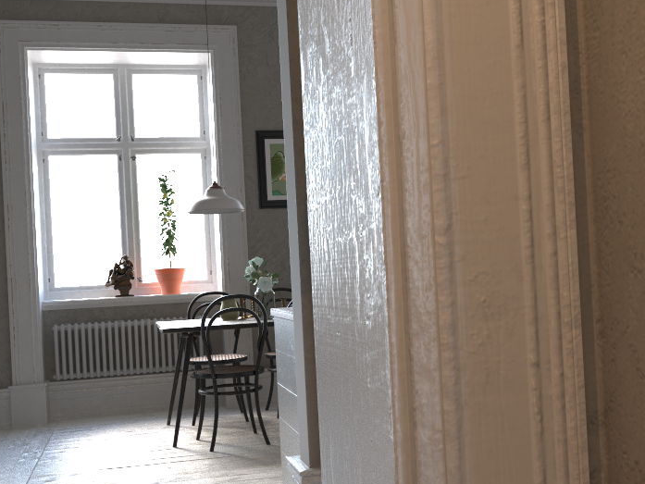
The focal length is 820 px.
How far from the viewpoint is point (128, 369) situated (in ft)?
20.7

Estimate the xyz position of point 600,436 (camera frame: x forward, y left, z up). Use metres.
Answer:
(0.93, -0.32, -0.22)

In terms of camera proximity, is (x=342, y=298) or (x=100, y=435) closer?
(x=342, y=298)

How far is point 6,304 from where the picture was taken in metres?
6.00

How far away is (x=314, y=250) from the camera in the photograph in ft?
3.94

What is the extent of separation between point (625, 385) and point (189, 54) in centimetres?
594

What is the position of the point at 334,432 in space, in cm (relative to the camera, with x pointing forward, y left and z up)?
(112, -2, -26)

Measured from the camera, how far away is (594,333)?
3.06 ft

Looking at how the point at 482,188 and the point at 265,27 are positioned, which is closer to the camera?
the point at 482,188

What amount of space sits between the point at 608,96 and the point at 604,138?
5cm

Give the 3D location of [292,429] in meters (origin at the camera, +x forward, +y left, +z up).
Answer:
(3.61, 0.13, -0.83)

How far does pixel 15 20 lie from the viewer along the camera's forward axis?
19.9ft

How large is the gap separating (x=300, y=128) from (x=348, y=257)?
6.96 ft

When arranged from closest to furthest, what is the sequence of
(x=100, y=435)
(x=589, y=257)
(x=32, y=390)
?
(x=589, y=257) → (x=100, y=435) → (x=32, y=390)

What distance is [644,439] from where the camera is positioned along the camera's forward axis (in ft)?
2.80

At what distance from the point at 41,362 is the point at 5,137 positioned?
1.66 meters

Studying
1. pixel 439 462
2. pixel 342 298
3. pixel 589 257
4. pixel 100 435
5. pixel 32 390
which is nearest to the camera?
pixel 439 462

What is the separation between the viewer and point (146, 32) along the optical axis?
6.30 metres

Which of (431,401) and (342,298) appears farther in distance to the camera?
(342,298)

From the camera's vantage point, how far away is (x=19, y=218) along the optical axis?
6.02 m

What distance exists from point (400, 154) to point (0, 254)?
5692mm

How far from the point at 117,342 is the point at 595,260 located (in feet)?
18.7

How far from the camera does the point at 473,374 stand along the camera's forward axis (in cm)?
86
